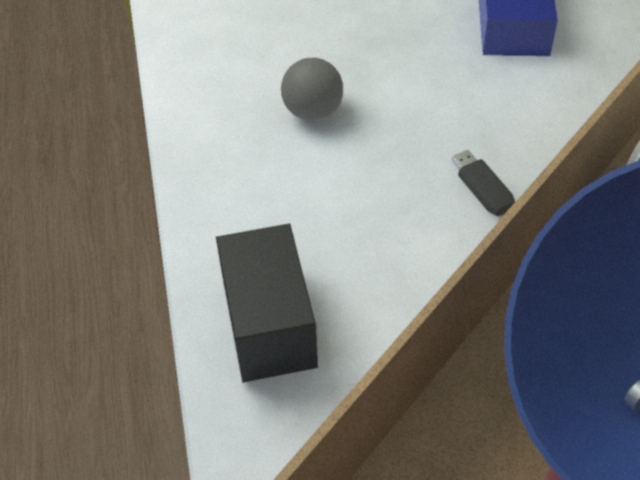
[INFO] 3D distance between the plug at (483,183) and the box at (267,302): 0.166m
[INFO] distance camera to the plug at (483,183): 0.595m
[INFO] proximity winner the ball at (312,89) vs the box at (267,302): The box
